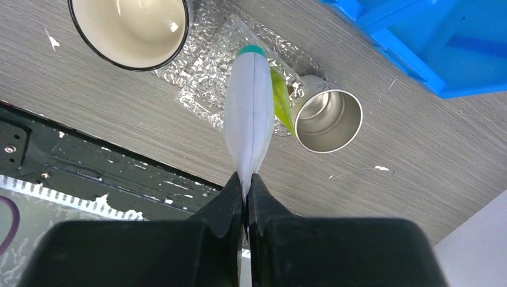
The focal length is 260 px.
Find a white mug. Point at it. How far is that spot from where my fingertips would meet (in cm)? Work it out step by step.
Where the fingertips would meet: pixel (245, 178), depth ≈ 14.9 cm
White mug: pixel (138, 25), depth ≈ 29.1 cm
Ahead = object depth - fingertip depth = 29.1 - 14.9 = 14.2 cm
Right of the fingertips ≈ -12.4 cm
Down from the fingertips ≈ -15.6 cm
Distance = sqrt(ahead^2 + right^2 + down^2) = sqrt(14.2^2 + (-12.4)^2 + (-15.6)^2) = 24.5 cm
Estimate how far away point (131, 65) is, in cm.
22.1
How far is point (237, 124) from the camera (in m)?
0.146
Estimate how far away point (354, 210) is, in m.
0.487
